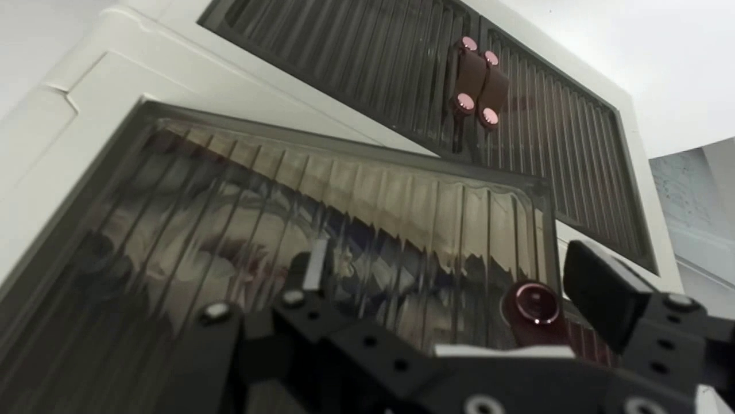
Prompt: So how far away from us is the spot at pixel (417, 368) in this picture?
Response: approx. 8.3 cm

Prompt: camera to the spot at pixel (193, 211) distance pls
Response: approx. 20.1 cm

Prompt: Checking: how far is the spot at pixel (598, 167) from the spot at pixel (294, 317)?
Response: approx. 35.3 cm

